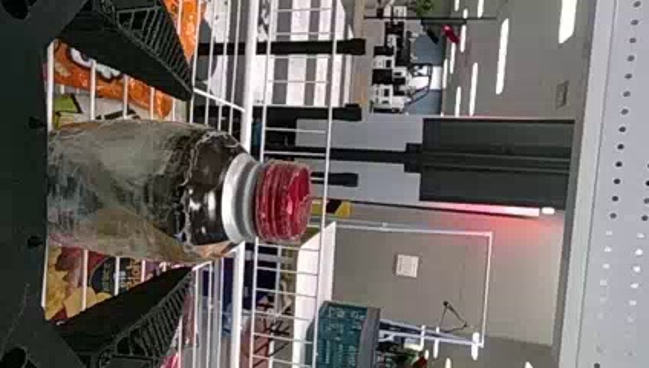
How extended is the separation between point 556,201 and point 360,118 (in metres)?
0.84

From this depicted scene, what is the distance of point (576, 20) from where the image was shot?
3179 millimetres

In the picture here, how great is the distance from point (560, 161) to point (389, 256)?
106.8 cm

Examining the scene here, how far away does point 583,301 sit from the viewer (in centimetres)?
31.1

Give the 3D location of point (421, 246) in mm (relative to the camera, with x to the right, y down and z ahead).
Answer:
(561, 367, 1918)

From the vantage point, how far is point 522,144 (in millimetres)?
1223

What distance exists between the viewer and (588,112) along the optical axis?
0.30 meters

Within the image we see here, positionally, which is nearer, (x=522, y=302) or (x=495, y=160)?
(x=495, y=160)

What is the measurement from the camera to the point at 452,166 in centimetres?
121.3

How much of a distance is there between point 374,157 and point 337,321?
657mm

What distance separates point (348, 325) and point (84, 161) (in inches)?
50.07

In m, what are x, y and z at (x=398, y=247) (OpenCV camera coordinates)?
(0.437, 0.383, 1.958)

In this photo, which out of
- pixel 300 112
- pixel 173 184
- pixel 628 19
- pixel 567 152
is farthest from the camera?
pixel 300 112

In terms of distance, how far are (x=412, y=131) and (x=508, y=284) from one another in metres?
1.03

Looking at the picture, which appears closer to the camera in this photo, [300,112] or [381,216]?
[300,112]

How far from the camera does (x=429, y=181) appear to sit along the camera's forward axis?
4.213 feet

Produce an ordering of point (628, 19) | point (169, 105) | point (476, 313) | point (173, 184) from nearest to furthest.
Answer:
point (173, 184) → point (628, 19) → point (169, 105) → point (476, 313)

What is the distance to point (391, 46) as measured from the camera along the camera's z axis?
26.496 feet

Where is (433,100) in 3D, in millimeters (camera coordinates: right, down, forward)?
(2604, -1959, 7889)

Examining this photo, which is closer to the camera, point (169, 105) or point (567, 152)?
point (169, 105)

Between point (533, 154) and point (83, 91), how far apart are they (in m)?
1.30

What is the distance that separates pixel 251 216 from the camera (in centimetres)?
14.3

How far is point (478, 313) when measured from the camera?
1.82m
